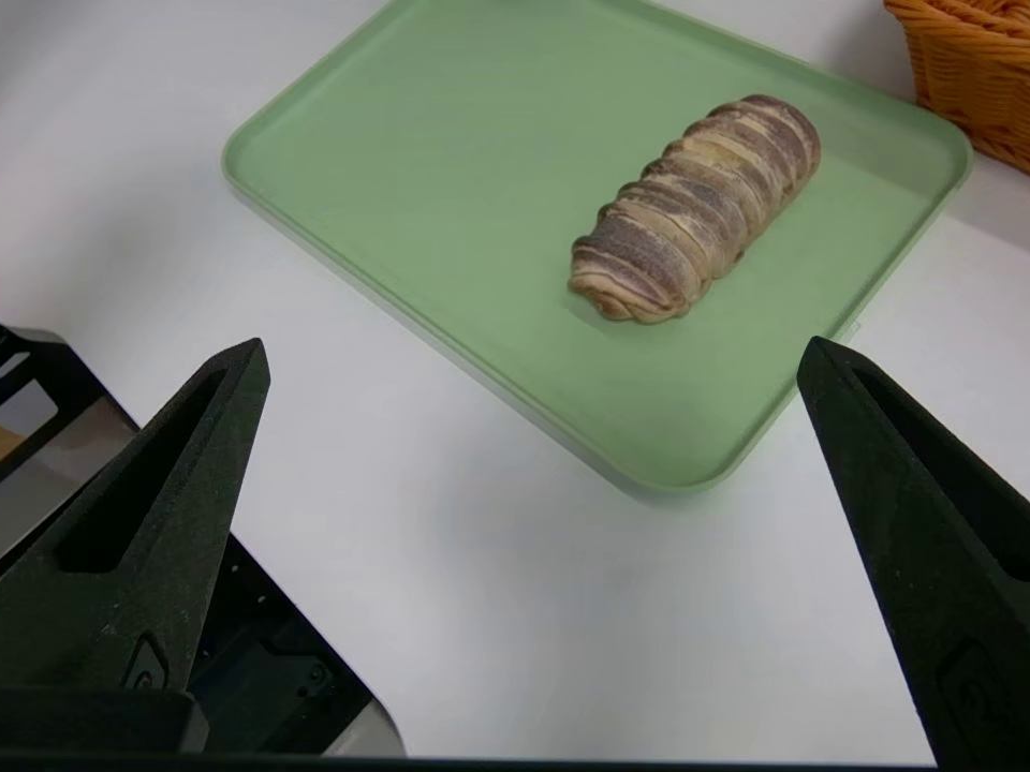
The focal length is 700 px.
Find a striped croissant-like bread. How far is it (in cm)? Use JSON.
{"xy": [687, 216], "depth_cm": 33.3}
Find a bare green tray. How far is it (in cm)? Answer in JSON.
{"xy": [439, 157], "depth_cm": 43.7}
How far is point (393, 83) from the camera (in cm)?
47.5
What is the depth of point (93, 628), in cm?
6.7
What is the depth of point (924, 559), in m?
0.084
